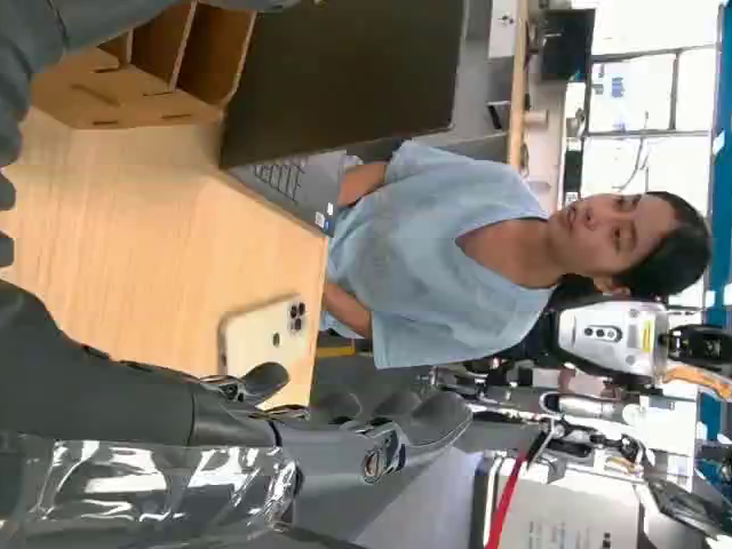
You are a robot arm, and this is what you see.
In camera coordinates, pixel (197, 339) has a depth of 45.7cm.
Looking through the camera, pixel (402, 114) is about 35.4cm away.
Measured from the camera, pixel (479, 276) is 95.0cm away.
